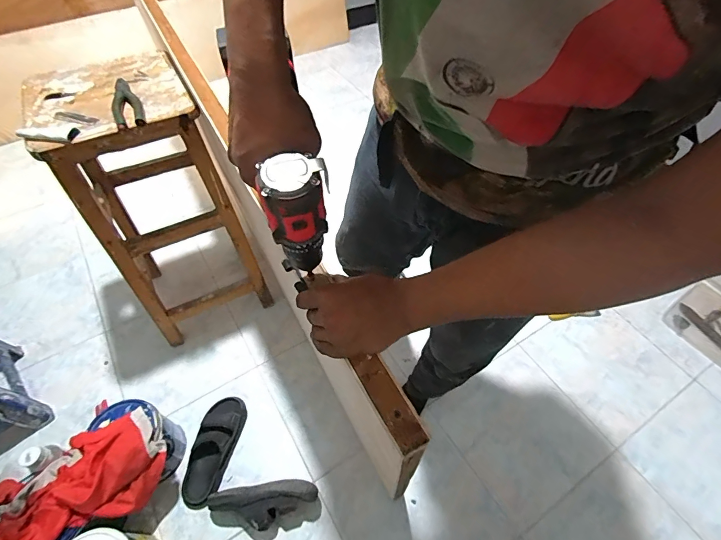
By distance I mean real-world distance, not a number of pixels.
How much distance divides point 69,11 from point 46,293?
142.3 cm

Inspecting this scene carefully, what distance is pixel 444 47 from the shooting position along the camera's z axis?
0.258 meters

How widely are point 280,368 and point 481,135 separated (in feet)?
3.654

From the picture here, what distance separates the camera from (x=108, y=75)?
0.878 meters

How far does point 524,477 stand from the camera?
1.099m

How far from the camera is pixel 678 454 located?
114.0 cm

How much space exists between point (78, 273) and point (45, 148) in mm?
960

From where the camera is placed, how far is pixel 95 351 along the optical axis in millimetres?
1293

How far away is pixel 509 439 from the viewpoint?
1.152 meters

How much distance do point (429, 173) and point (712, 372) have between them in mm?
1436

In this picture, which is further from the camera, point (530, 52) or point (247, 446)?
point (247, 446)

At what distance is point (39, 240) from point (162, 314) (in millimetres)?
867

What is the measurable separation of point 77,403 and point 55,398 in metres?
0.122

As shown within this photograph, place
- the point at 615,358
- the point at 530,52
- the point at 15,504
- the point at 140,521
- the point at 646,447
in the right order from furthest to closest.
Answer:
1. the point at 615,358
2. the point at 646,447
3. the point at 140,521
4. the point at 15,504
5. the point at 530,52

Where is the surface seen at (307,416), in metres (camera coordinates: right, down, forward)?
(-0.164, 0.452, 1.186)

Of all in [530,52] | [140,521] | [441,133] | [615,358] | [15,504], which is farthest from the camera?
[615,358]

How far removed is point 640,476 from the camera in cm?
109.9

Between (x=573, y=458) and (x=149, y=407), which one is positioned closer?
(x=149, y=407)

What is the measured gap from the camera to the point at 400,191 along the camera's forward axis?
1.864 ft

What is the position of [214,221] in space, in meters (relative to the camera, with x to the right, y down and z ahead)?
(-0.397, -0.133, 1.046)

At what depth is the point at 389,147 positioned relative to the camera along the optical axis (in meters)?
0.524

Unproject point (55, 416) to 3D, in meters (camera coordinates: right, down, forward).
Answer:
(-0.930, 0.448, 1.175)
